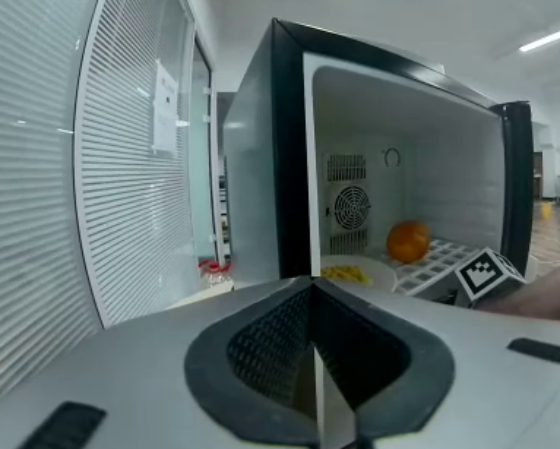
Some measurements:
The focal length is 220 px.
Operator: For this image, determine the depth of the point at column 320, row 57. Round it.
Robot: 12 cm
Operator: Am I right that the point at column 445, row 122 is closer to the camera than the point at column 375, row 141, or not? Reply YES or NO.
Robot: YES
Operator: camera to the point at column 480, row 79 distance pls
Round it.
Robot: 236 cm
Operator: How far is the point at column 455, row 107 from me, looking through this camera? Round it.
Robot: 19 cm
